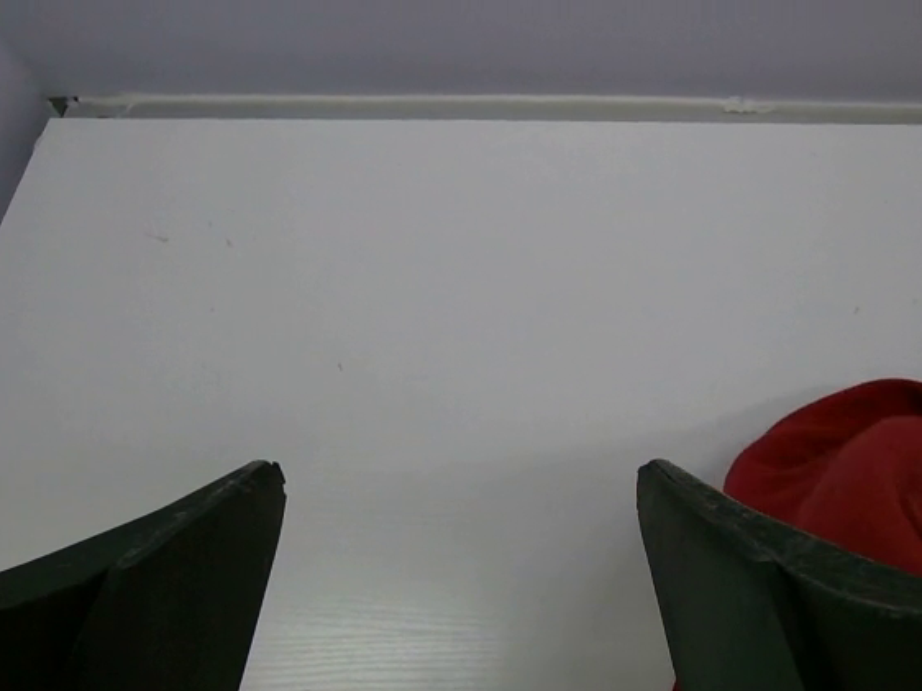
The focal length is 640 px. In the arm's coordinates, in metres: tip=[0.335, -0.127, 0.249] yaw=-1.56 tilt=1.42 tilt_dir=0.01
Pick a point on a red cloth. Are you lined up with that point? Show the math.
Red cloth: at (886, 468)
Spot straight below the gripper: (471, 649)
Gap right in the picture ≈ 0.215 m
Gap up in the picture ≈ 0.076 m
Picture right, in the arm's axes = (cos(yaw), sin(yaw)) = (cos(-1.56), sin(-1.56)) = (0.011, -1.000)
Picture up, in the arm's axes = (-sin(yaw), cos(yaw)) = (1.000, 0.011)
Move = gap right × picture right + gap up × picture up = 0.215 × (0.011, -1.000) + 0.076 × (1.000, 0.011) = (0.078, -0.214) m
Target = tip + move = (0.335, -0.127) + (0.078, -0.214) = (0.413, -0.341) m
Distance to move = √(0.078² + (-0.214)²) = 0.228 m
Lined up (within 0.02 m)? 0.228 ≥ 0.02, so no
